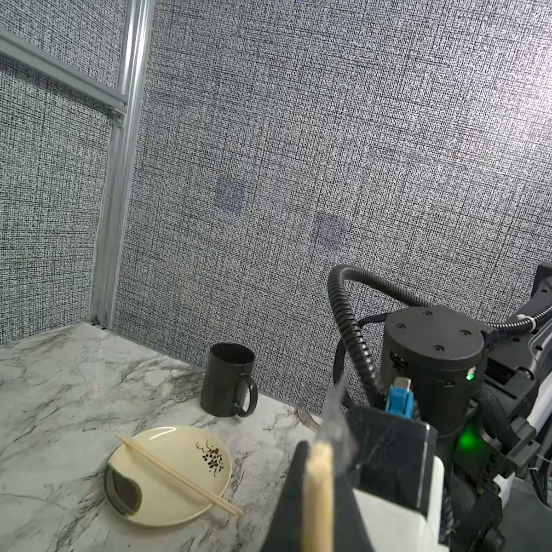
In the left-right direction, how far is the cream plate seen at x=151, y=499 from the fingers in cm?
17.6cm to the left
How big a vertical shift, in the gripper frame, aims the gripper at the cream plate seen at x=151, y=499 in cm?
26.8cm down
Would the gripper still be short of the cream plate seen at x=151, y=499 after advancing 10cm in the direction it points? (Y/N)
Y
